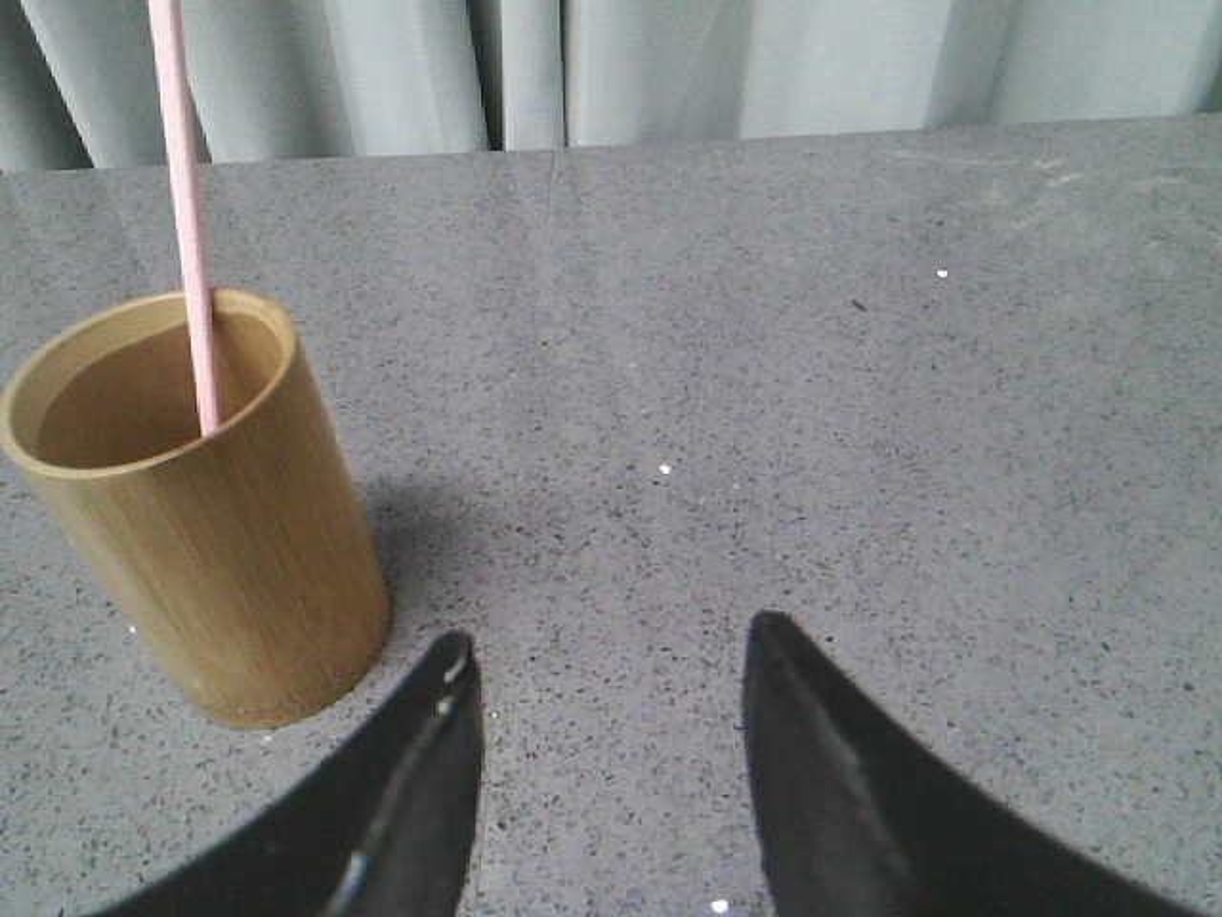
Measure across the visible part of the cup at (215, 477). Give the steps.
Physical size ≈ 14.5 cm
Edges: (97, 314), (359, 676)
Size in the image = √((359 − 97)² + (676 − 314)²) = 447 px
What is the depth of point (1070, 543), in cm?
36.5
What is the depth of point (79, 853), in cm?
29.7
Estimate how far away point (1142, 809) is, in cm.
28.9
